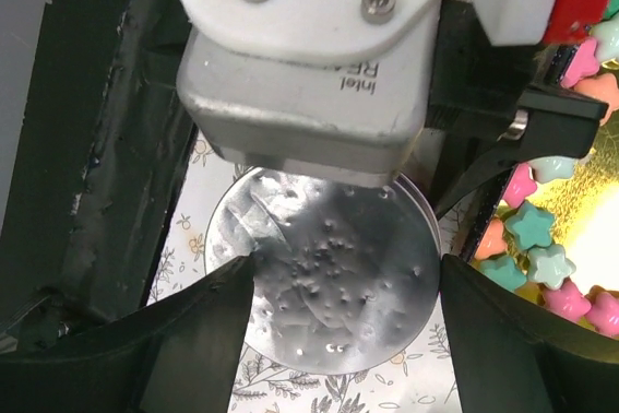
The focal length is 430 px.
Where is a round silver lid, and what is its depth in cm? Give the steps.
Pixel: (345, 255)
Edge pixels: (206, 266), (438, 280)
Size in the image = √((438 - 206)² + (280 - 266)²) = 232 px
True size ≈ 8.2 cm
Depth = focal length × true size / size in the image = 430 × 8.2 / 232 = 15.2 cm
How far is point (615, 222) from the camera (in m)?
0.221
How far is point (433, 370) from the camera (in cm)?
26.3
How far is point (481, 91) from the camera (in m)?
0.072
